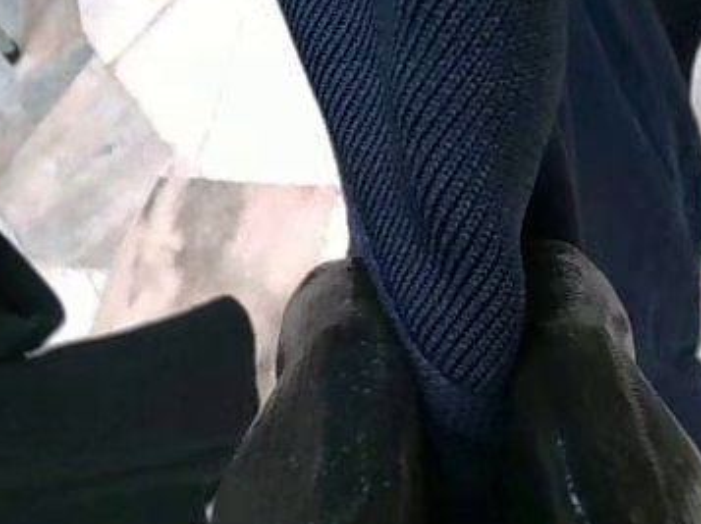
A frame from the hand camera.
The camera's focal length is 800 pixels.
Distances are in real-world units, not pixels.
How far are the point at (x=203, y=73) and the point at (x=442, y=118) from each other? Around 100.7 centimeters, point to point.
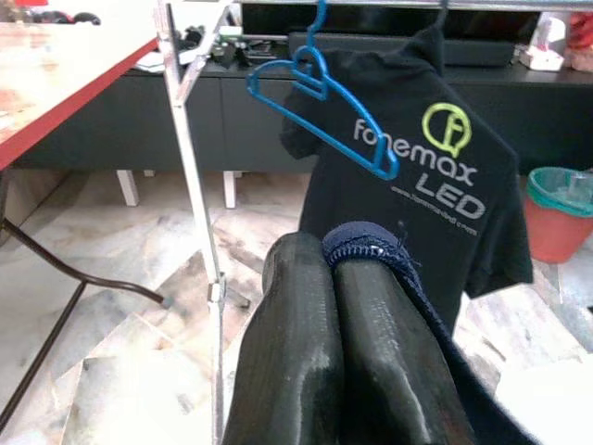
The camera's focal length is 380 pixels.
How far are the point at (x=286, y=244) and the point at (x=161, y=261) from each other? Around 123.6 centimeters, point to point.
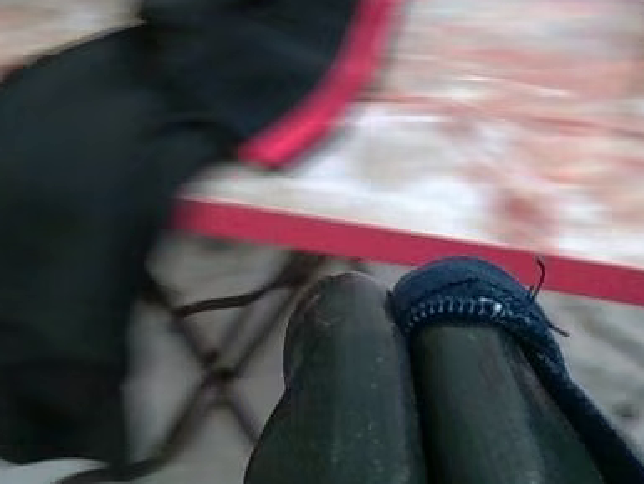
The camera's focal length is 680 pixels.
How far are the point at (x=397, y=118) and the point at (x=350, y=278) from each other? Around 34.3 centimeters, point to point.
